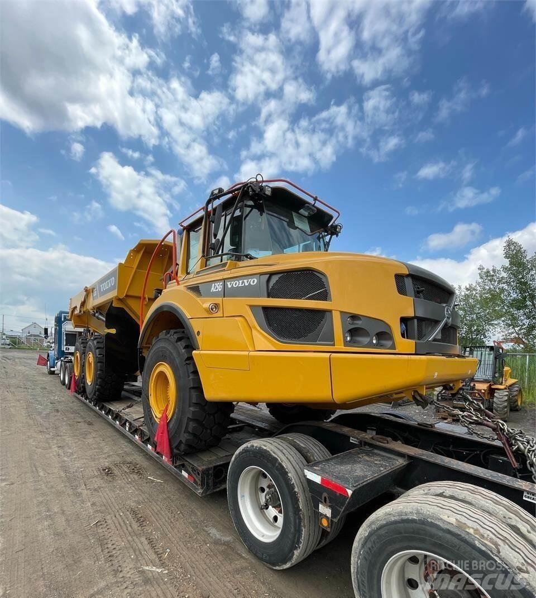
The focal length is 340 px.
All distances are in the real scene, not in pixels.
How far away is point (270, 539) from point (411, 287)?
84.4 inches

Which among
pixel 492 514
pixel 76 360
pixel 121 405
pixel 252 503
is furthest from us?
pixel 76 360

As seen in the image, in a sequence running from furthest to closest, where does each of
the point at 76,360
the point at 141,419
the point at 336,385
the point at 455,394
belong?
the point at 76,360 → the point at 141,419 → the point at 455,394 → the point at 336,385

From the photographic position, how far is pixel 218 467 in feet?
10.9

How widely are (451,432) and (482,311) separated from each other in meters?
18.5

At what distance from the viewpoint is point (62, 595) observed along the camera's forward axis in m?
2.20

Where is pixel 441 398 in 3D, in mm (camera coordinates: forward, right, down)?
(7500, 3862, 2219)

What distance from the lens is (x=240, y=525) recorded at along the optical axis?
2672 mm

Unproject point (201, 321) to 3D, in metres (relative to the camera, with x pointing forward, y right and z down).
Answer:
(3.23, -0.64, 0.22)

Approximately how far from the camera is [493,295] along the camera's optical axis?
1825cm

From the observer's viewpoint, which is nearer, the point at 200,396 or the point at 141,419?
the point at 200,396

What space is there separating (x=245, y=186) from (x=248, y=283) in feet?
3.35

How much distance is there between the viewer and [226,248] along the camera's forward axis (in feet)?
11.2

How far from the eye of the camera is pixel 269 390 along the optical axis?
254cm

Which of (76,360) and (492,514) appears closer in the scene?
(492,514)

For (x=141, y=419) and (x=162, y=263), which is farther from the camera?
(x=162, y=263)

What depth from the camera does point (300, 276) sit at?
2.66m

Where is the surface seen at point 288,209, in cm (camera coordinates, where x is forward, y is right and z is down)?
(367, 23, -97)

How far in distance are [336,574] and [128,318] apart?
547 centimetres

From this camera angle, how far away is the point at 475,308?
18984mm

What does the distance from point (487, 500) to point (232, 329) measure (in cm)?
199

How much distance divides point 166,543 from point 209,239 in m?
2.77

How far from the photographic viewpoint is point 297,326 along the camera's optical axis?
2641mm
